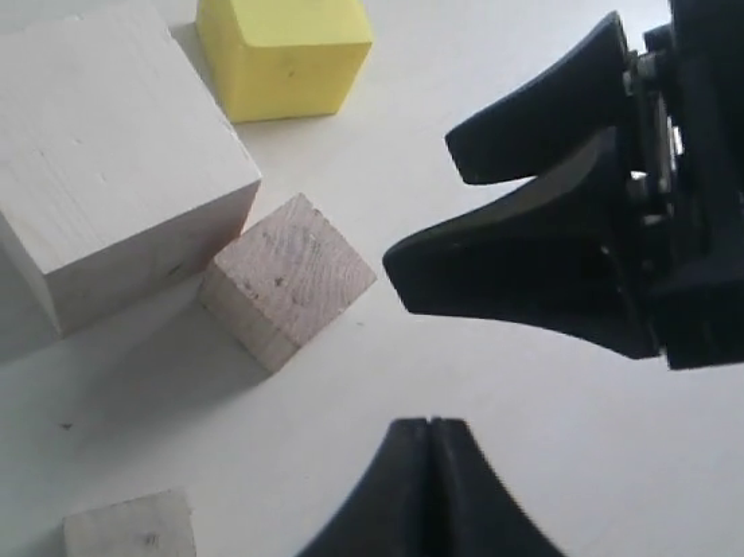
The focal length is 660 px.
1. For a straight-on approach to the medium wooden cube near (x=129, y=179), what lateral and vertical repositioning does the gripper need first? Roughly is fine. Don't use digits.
Left: ten centimetres; up: three centimetres
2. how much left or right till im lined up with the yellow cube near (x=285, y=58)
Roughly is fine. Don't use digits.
Left: six centimetres
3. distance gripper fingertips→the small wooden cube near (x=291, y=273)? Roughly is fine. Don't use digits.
Sixteen centimetres
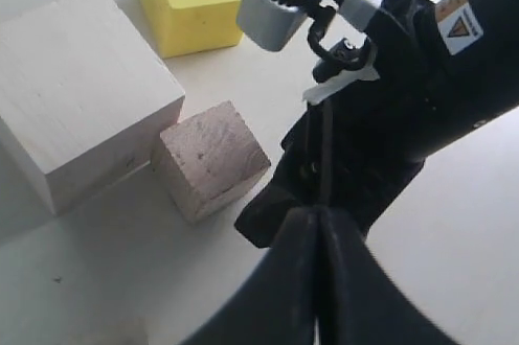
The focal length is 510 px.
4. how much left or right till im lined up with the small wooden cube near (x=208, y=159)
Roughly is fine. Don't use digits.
Left: six centimetres
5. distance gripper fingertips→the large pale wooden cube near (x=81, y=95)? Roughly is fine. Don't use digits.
Nineteen centimetres
